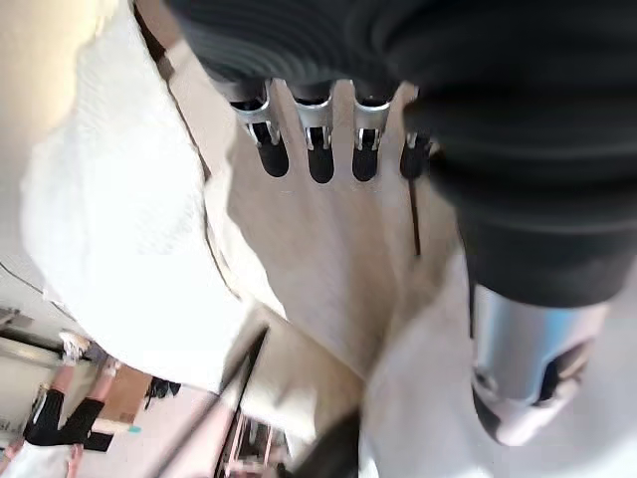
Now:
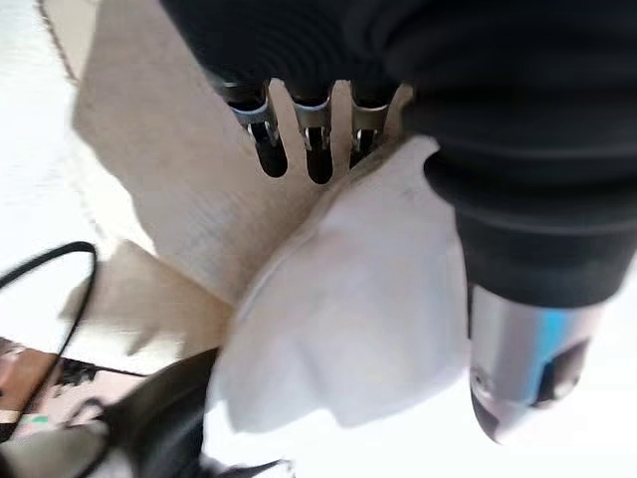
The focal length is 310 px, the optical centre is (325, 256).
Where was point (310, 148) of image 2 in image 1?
on the gripper
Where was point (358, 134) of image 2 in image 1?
on the gripper
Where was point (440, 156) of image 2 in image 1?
on the gripper
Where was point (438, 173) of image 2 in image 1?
on the gripper
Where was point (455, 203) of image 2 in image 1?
on the gripper
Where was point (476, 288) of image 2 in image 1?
on the gripper
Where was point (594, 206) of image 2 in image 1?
on the gripper
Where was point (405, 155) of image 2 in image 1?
hidden
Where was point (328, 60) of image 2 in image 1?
on the gripper
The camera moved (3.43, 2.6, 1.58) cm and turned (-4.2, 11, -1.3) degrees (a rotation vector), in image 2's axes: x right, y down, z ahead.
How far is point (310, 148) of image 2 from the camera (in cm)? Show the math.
Match in image 1: it moves with the camera, so can't triangulate
Estimated depth: about 14.9 cm
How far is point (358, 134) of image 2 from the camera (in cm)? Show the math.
Match in image 1: it moves with the camera, so can't triangulate
Estimated depth: about 14.2 cm
